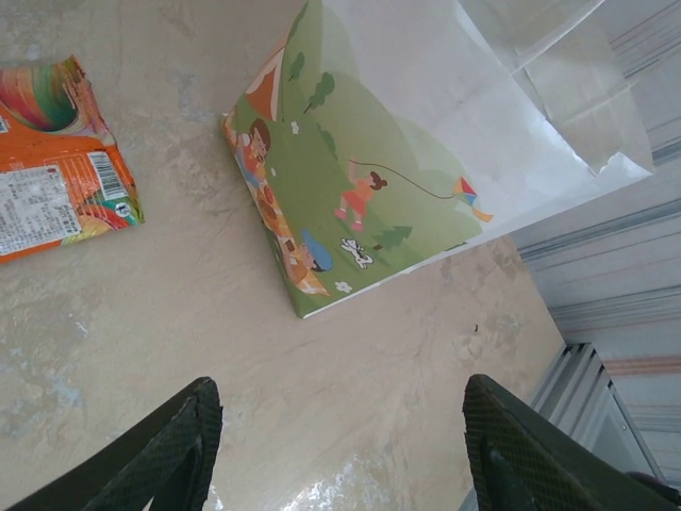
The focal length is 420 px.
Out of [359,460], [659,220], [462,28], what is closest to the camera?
[462,28]

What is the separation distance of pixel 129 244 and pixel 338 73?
0.206 metres

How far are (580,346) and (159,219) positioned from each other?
67.4cm

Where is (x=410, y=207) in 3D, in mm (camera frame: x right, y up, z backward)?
(42, 26, -236)

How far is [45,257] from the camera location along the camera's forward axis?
11.14 inches

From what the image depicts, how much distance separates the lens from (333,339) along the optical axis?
1.304 ft

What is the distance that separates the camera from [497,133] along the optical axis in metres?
0.183

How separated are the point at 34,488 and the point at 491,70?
0.336m

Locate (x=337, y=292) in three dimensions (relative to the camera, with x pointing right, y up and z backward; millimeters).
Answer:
(1, -31, -328)

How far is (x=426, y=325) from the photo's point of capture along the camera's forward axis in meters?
0.474

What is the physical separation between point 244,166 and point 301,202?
3.35 inches

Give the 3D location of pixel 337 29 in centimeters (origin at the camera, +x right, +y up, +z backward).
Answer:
(0.1, 11.6, -21.5)

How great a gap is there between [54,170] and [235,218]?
14.1 centimetres

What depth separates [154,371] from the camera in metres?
0.302

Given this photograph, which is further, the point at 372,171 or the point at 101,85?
the point at 101,85

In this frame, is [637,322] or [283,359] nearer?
[283,359]

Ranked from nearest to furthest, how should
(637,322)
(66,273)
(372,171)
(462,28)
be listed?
(462,28), (372,171), (66,273), (637,322)

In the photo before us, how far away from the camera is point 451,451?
0.443 metres

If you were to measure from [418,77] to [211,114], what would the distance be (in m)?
0.260

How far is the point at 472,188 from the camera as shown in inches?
8.25

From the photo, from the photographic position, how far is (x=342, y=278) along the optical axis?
313mm

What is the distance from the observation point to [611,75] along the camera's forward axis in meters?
0.283

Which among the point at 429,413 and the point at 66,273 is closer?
the point at 66,273
